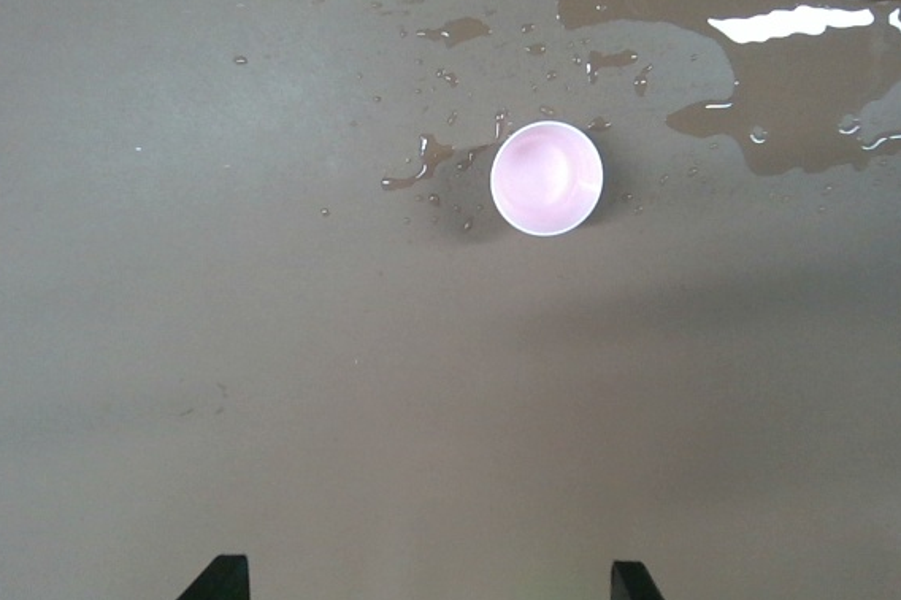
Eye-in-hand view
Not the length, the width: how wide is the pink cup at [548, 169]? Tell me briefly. Around 0.09 meters, I'd say.
